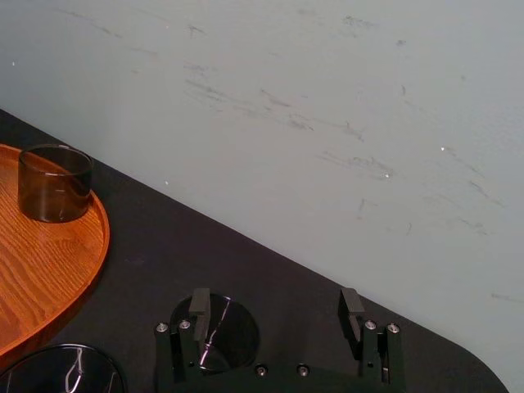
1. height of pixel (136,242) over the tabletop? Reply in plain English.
Its height is 0.0 centimeters.
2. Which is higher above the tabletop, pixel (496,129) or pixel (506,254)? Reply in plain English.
Pixel (496,129) is higher.
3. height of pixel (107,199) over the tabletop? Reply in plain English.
It's 0.0 centimeters up.
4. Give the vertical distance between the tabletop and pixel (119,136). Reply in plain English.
It's 4.7 centimeters up.
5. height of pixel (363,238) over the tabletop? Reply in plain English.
It's 7.0 centimeters up.
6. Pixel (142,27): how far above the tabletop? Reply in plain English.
Its height is 19.7 centimeters.
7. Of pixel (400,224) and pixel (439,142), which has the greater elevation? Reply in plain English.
Pixel (439,142) is higher.
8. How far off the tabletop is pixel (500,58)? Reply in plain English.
Its height is 30.1 centimeters.
